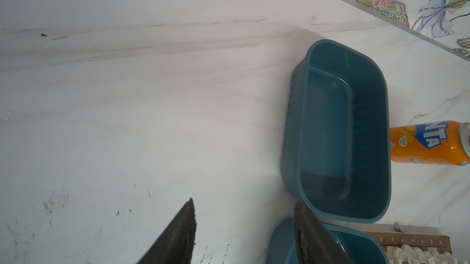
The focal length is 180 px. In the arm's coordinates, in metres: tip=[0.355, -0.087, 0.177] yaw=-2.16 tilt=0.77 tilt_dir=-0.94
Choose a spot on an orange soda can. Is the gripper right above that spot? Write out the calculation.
Orange soda can: at (442, 142)
Going straight down, the gripper lands at: (205, 179)
Error right in the image ≈ 0.343 m
Error up in the image ≈ 0.044 m
Image right, in the arm's axes = (cos(yaw), sin(yaw)) = (cos(-2.16), sin(-2.16)) = (-0.556, -0.831)
Image up, in the arm's axes = (-sin(yaw), cos(yaw)) = (0.831, -0.556)
Move = error right × image right + error up × image up = 0.343 × (-0.556, -0.831) + 0.044 × (0.831, -0.556) = (-0.154, -0.309) m
New position = tip + move = (0.355, -0.087) + (-0.154, -0.309) = (0.201, -0.396) m
Distance to move = √((-0.154)² + (-0.309)²) = 0.345 m
Lined up (within 0.02 m)? 0.345 ≥ 0.02, so no
